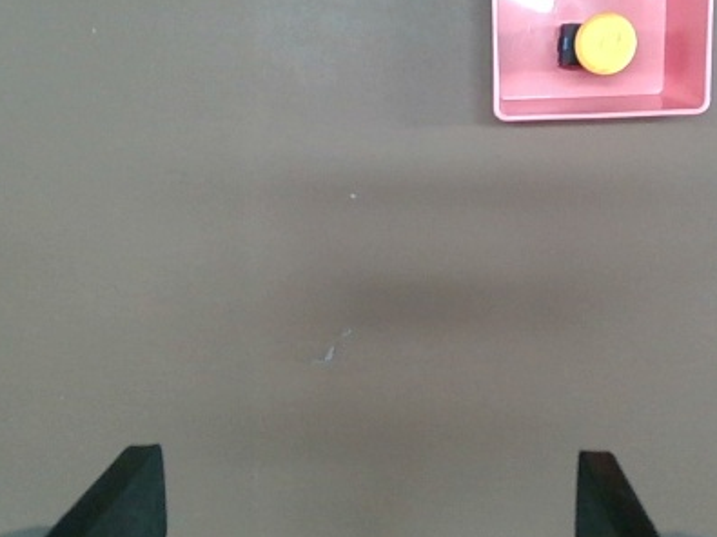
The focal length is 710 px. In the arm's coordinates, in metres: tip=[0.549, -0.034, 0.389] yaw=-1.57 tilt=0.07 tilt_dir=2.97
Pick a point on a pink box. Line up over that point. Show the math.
Pink box: at (692, 29)
Spot straight below the gripper: (411, 197)
Error right in the picture: about 0.197 m
Error up in the picture: about 0.124 m
Picture right, in the arm's axes = (cos(yaw), sin(yaw)) = (cos(-1.57), sin(-1.57)) = (0.001, -1.000)
Picture up, in the arm's axes = (-sin(yaw), cos(yaw)) = (1.000, 0.001)
Move = error right * picture right + error up * picture up = 0.197 * (0.001, -1.000) + 0.124 * (1.000, 0.001) = (0.124, -0.197) m
New position = tip + move = (0.549, -0.034) + (0.124, -0.197) = (0.673, -0.231) m
Distance to move = sqrt(0.124^2 + (-0.197)^2) = 0.233 m
Lined up to begin with (within 0.02 m)? 0.233 >= 0.02, so no
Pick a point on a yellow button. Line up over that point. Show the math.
Yellow button: at (607, 44)
Spot straight below the gripper: (411, 197)
Error right in the picture: about 0.128 m
Error up in the picture: about 0.112 m
Picture right, in the arm's axes = (cos(yaw), sin(yaw)) = (cos(-1.57), sin(-1.57)) = (0.001, -1.000)
Picture up, in the arm's axes = (-sin(yaw), cos(yaw)) = (1.000, 0.001)
Move = error right * picture right + error up * picture up = 0.128 * (0.001, -1.000) + 0.112 * (1.000, 0.001) = (0.112, -0.128) m
New position = tip + move = (0.549, -0.034) + (0.112, -0.128) = (0.661, -0.162) m
Distance to move = sqrt(0.112^2 + (-0.128)^2) = 0.170 m
Lined up to begin with (within 0.02 m)? 0.170 >= 0.02, so no
